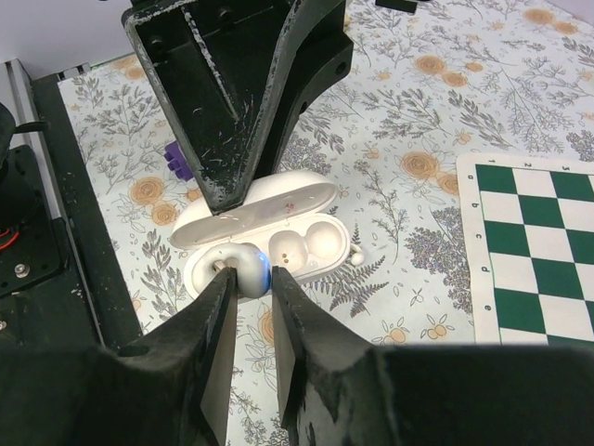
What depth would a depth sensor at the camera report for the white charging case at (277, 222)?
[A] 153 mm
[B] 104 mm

[A]

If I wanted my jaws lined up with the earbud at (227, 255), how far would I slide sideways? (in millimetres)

Left by 9 mm.

